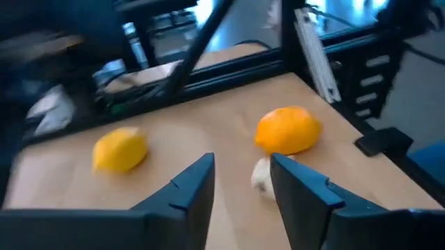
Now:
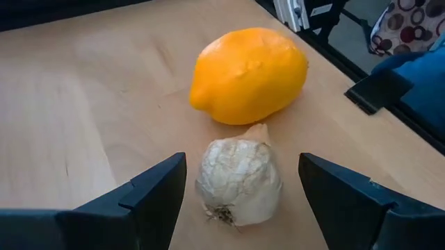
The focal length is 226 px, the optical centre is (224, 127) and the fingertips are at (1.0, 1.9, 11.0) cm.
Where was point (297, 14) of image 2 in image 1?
[331, 92]
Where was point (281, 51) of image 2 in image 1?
[300, 118]
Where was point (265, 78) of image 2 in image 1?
[290, 131]
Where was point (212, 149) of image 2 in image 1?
[259, 161]
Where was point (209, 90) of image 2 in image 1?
[262, 136]
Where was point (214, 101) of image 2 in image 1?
[264, 142]
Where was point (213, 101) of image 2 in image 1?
[264, 142]
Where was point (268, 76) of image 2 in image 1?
[292, 131]
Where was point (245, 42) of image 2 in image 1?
[282, 114]
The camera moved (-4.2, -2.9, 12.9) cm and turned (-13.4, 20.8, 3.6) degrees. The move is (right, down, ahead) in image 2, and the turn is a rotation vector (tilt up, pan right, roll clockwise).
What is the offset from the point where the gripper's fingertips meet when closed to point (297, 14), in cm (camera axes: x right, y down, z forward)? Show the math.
Match in image 1: (331, 92)
Lens distortion: small
Without the rotation = (331, 92) rotated by (13.4, -20.8, -3.6) degrees = (241, 36)
Shift in x = 241 - 297 = -56 px
Pixels from centre = 241 - 224 = 17 px
Depth = (focal length * move right - pixels from centre * move ahead) / shift = (226 * (-4.2) - 17 * 12.9) / (-56) = (-949.2 - 219.3) / (-56) = -1168.5 / (-56) = 20.9 cm
Right of the camera ~ 6.9 cm
Down from the camera ~ -10.5 cm
Offset = (right, down, depth) - fingertips = (6.9, -10.5, 20.9) - (1.0, 1.9, 11.0) = (5.9, -12.4, 9.9) cm
Between the fingers? no
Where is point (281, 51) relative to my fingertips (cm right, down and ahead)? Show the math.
Match in image 1: (300, 118)
Lens distortion: small
Without the rotation = (300, 118) rotated by (13.4, -20.8, -3.6) degrees = (214, 63)
Shift in x = 214 - 281 = -67 px
Pixels from centre = 214 - 224 = -10 px
Depth = (focal length * move right - pixels from centre * move ahead) / shift = (226 * (-4.2) - (-10) * 12.9) / (-67) = (-949.2 - (-129)) / (-67) = -820.2 / (-67) = 12.2 cm
Right of the camera = (x - centre x) * depth / focal length = (281 - 224) * 12.2 / 226 = 3.1 cm
Down from the camera = (y - centre y) * depth / focal length = (51 - 127) * 12.2 / 226 = -4.1 cm
Offset = (right, down, depth) - fingertips = (3.1, -4.1, 12.2) - (1.0, 1.9, 11.0) = (2.1, -6.0, 1.2) cm
Between the fingers? no
